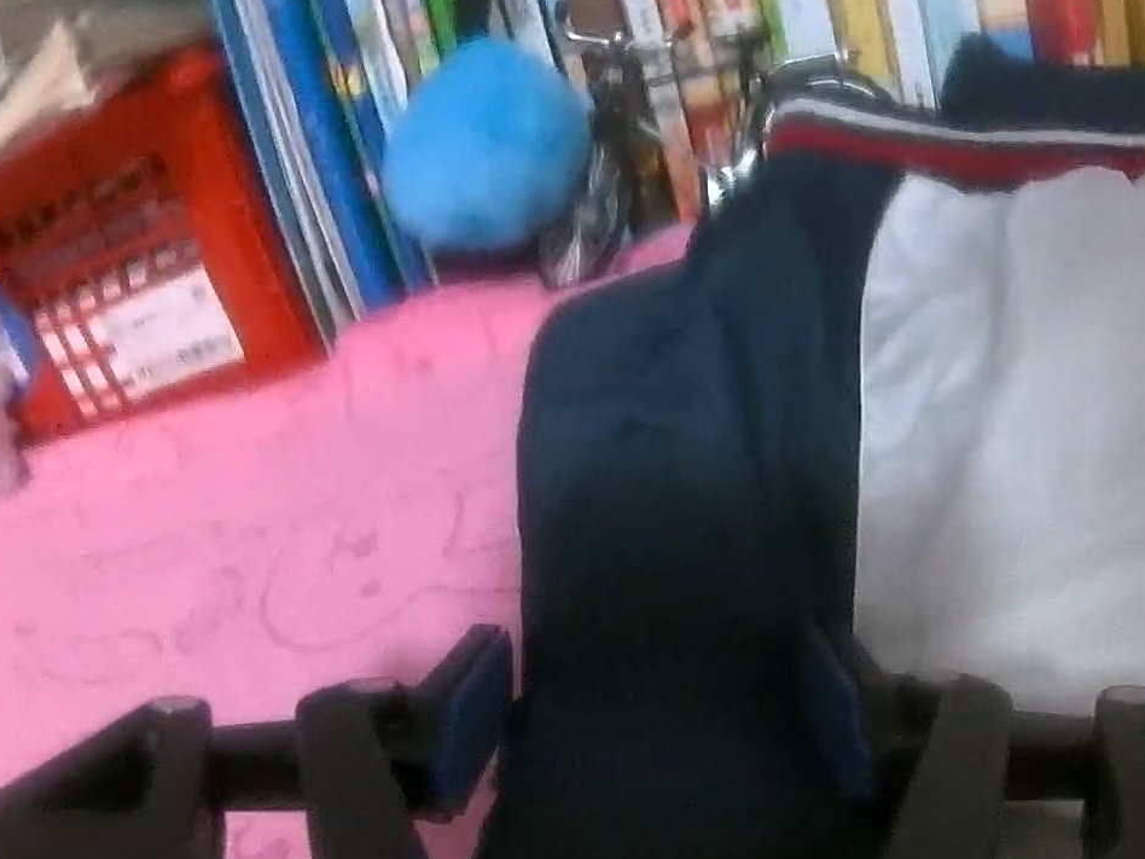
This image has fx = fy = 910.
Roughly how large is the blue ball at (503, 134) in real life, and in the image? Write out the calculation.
Actual size ≈ 7.6 cm
Opposite edges: (416, 239), (556, 71)
Size in pixels = √((556 − 416)² + (239 − 71)²) = 219 px
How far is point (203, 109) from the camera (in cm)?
29.2
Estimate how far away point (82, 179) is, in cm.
29.9
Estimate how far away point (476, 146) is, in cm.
28.6
